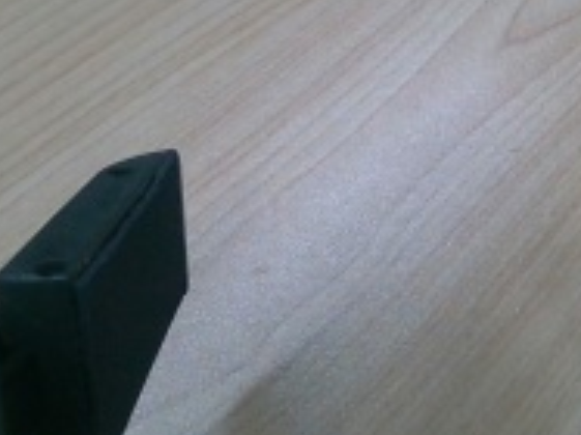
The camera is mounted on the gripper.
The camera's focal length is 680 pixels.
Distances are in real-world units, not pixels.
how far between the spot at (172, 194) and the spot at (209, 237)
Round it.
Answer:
2 inches
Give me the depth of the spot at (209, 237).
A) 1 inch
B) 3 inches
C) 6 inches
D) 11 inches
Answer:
C
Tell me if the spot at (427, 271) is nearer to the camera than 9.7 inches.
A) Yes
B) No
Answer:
A
